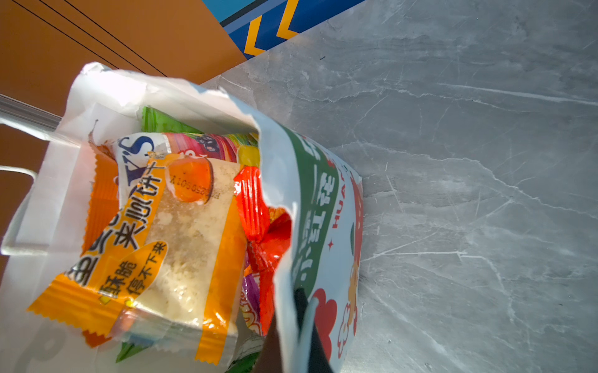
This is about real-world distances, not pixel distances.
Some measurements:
- What's the as-the-crow-flies distance from the point at (234,14) to the point at (178,214)? Round it. Answer in a sentence.
- The vector from the point at (234,14) to the point at (178,214) has a length of 43 cm.
- What depth would a depth sensor at the camera report for the point at (535,270)? Round it. Answer in a sentence.
- The depth of the point at (535,270) is 21 cm.
- Tell me if the point at (133,33) is farther away than the point at (220,223). (Y/N)
- Y
- Say which is more distant from the camera: the point at (505,105) or the point at (178,214). Answer in a sentence.
- Comparing the point at (505,105) with the point at (178,214), the object at greater depth is the point at (505,105).
